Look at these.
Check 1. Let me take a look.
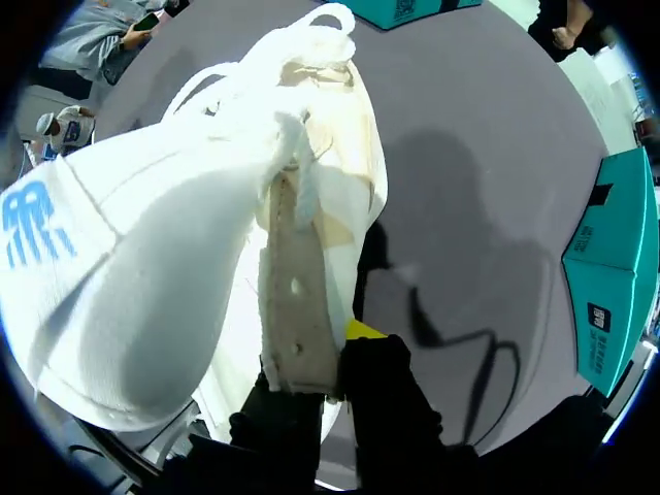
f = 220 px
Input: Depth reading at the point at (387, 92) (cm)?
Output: about 19.9 centimetres
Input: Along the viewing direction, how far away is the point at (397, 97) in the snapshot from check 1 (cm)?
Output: about 19.8 centimetres
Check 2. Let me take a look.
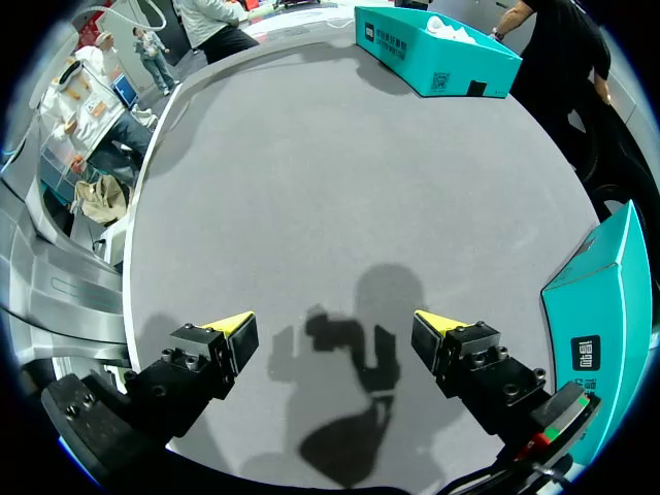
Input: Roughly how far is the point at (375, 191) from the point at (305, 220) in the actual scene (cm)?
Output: about 9.5 centimetres
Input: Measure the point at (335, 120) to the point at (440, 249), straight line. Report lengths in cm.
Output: about 25.8 centimetres
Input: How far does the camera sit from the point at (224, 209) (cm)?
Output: about 27.8 centimetres
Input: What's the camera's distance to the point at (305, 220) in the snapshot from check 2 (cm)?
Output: about 26.1 centimetres
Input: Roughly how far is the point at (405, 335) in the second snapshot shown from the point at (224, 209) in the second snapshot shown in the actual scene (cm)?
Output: about 28.0 centimetres
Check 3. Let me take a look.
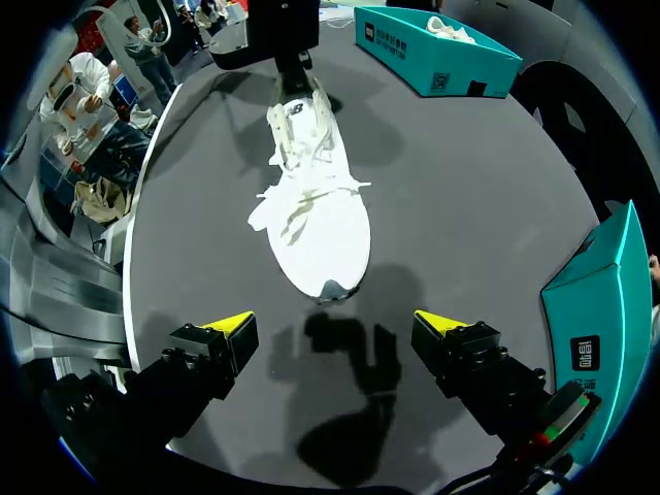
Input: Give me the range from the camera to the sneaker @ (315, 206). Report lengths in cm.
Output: about 20.6 centimetres
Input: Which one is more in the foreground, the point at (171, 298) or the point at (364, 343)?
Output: the point at (364, 343)
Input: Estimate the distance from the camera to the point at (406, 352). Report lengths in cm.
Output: about 19.7 centimetres
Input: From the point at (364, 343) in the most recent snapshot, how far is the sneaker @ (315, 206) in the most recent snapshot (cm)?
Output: about 14.7 centimetres
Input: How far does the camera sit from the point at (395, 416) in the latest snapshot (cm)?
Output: about 17.0 centimetres
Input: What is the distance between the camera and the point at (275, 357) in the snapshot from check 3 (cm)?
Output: about 20.5 centimetres
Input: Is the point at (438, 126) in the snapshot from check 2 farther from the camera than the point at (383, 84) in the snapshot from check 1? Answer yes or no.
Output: yes
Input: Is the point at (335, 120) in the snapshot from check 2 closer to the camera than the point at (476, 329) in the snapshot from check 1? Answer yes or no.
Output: no
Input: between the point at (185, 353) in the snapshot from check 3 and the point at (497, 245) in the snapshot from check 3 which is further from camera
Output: the point at (497, 245) in the snapshot from check 3
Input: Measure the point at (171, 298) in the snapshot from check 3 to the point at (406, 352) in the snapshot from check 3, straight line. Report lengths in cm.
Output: about 31.0 centimetres
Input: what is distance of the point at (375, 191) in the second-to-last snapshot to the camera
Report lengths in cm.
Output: about 26.8 centimetres
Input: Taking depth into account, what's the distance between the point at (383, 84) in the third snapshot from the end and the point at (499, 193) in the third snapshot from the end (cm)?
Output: about 17.9 centimetres
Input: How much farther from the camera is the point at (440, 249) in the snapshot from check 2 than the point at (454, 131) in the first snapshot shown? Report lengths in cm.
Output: 4.2 centimetres
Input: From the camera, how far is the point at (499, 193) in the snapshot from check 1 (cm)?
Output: about 18.9 centimetres
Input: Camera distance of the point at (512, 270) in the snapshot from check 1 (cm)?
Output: about 19.0 centimetres
